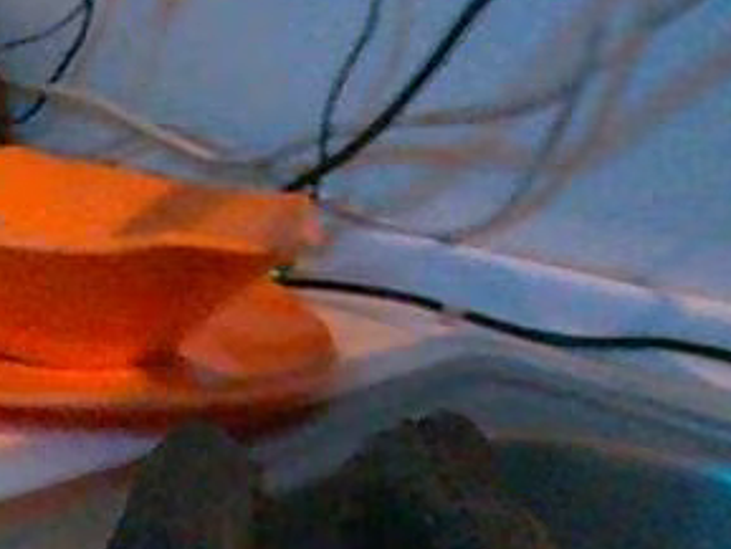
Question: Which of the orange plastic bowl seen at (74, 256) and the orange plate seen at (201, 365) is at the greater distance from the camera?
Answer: The orange plate

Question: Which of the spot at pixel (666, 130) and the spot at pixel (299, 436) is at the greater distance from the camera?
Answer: The spot at pixel (666, 130)

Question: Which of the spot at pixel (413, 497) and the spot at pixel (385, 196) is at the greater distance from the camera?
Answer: The spot at pixel (385, 196)

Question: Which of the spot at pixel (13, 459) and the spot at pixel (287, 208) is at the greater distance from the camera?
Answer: The spot at pixel (287, 208)

